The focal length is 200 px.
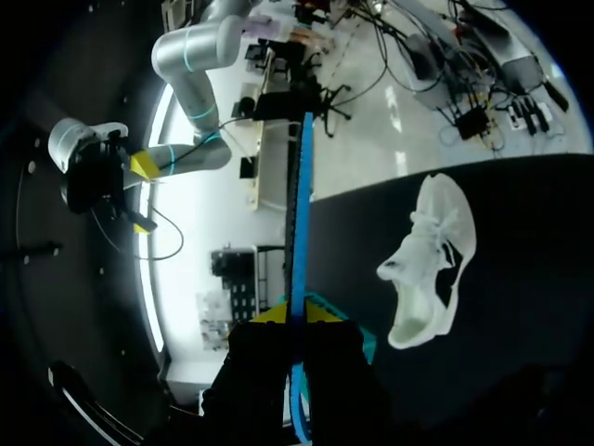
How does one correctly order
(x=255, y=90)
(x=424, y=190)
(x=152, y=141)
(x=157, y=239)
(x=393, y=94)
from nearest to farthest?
(x=424, y=190)
(x=393, y=94)
(x=152, y=141)
(x=157, y=239)
(x=255, y=90)

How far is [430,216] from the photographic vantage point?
0.819 ft

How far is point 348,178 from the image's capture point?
1.895m

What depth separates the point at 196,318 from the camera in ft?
9.298

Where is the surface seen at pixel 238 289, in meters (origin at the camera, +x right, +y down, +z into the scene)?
(-0.871, 0.913, 2.732)

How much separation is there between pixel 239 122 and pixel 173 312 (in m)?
3.527

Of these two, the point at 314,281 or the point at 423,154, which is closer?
the point at 314,281

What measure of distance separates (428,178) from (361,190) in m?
0.263

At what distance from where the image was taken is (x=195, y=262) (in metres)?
2.807

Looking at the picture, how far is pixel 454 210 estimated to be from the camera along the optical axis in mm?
213

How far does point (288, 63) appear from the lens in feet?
7.372

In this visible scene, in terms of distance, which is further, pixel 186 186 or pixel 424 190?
pixel 186 186

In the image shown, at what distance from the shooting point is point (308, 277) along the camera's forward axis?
866 millimetres

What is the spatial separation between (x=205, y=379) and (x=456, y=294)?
387.8cm

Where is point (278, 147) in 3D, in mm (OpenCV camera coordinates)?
(-331, -1432, 3272)

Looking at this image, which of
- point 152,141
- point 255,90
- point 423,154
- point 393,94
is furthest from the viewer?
point 255,90

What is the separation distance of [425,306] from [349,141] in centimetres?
189.0

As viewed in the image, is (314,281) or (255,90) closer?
(314,281)

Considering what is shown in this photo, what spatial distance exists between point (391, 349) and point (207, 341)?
3.654 m

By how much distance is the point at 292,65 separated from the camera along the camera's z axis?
252.8 cm

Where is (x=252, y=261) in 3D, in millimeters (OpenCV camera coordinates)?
(-651, 489, 2787)

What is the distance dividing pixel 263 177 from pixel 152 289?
108.55 inches

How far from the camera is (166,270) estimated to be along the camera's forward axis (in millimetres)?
2656
